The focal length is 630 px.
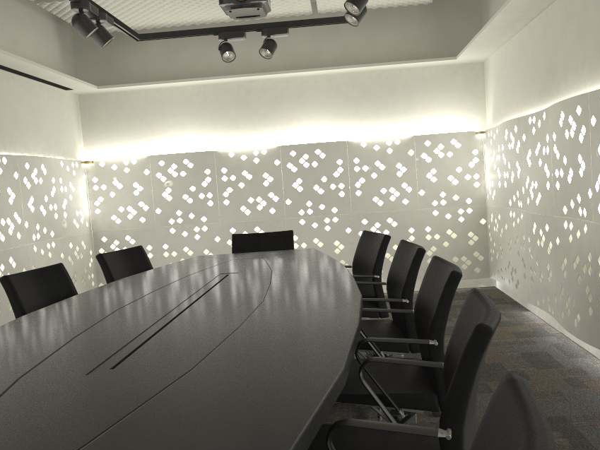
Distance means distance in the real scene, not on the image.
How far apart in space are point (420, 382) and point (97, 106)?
470 centimetres

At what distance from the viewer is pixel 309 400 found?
45.7 inches

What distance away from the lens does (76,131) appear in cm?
574

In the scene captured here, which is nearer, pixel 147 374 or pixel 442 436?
pixel 442 436

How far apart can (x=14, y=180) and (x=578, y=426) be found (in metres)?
3.90

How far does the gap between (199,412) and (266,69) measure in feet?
16.0

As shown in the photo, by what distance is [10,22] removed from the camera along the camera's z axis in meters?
4.72

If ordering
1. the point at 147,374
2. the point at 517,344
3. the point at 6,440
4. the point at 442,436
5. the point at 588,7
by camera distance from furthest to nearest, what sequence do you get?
1. the point at 517,344
2. the point at 588,7
3. the point at 147,374
4. the point at 442,436
5. the point at 6,440

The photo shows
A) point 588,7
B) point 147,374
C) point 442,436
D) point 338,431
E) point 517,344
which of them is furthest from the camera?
point 517,344

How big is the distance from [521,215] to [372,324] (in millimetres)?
2110

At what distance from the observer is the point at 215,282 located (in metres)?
2.75

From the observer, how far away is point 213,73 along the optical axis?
574cm

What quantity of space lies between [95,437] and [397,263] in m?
2.06

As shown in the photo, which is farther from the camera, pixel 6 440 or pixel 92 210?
pixel 92 210

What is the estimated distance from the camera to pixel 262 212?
564 centimetres

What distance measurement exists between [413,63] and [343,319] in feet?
13.4

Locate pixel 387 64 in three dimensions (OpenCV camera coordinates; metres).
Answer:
(0.75, -1.38, 5.40)

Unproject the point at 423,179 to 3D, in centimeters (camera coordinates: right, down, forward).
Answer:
(109, -41, 553)

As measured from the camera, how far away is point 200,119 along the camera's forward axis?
5779 millimetres

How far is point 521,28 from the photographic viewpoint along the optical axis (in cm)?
434

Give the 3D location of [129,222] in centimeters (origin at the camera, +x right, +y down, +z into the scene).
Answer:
(-155, -3, 573)

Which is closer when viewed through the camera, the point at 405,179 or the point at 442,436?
the point at 442,436

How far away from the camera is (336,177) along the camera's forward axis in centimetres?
559
